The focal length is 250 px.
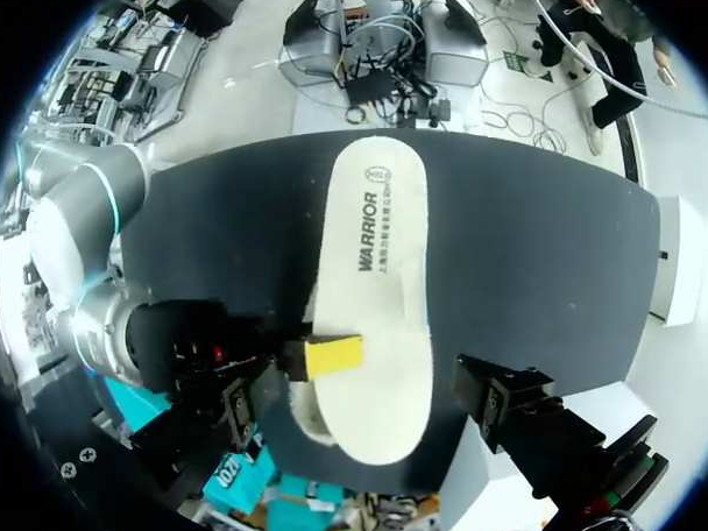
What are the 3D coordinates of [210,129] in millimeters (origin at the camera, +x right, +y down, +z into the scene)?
(-849, -801, 1103)

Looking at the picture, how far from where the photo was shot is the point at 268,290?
1.079 feet

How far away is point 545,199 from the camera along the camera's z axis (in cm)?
23.5

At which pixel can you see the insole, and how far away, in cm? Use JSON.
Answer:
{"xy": [375, 257], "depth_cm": 15.7}

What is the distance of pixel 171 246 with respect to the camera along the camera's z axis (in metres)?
0.363

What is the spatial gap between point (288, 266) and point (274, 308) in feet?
0.218

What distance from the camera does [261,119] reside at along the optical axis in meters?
1.034

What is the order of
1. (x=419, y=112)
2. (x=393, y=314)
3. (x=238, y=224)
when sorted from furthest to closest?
(x=419, y=112), (x=238, y=224), (x=393, y=314)

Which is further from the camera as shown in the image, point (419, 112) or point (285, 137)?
point (419, 112)

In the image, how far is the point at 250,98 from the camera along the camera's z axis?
1026 millimetres

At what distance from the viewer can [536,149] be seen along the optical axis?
227 millimetres

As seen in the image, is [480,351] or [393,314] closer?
[393,314]

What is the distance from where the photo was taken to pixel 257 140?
1.056 metres

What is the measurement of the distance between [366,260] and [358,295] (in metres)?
0.023

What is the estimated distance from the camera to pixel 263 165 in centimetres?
30.3

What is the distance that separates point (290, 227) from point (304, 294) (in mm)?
88

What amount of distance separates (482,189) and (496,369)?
242mm

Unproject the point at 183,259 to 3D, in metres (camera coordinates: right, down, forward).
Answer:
(-0.302, -0.014, 0.360)
